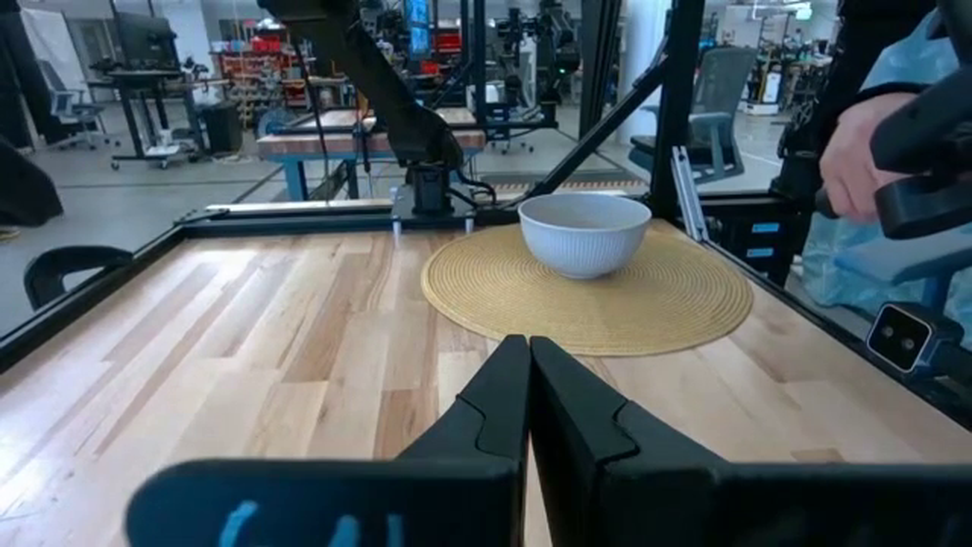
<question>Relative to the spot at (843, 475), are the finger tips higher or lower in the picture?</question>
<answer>The finger tips are higher in the picture.</answer>
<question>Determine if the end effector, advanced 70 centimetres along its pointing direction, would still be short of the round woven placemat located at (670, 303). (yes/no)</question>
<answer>No.</answer>
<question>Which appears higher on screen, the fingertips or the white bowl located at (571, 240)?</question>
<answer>The white bowl located at (571, 240) is higher in the frame.</answer>
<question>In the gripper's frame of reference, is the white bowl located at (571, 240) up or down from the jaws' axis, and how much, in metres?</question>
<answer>The up/down offset of the white bowl located at (571, 240) from the tool axis, in the gripper's frame, is 0.087 metres down.</answer>
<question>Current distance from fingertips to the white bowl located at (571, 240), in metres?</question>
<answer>0.425 metres away.</answer>
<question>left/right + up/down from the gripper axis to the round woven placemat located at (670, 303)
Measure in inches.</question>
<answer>You'd move 7.1 inches to the right and 5.8 inches down.</answer>
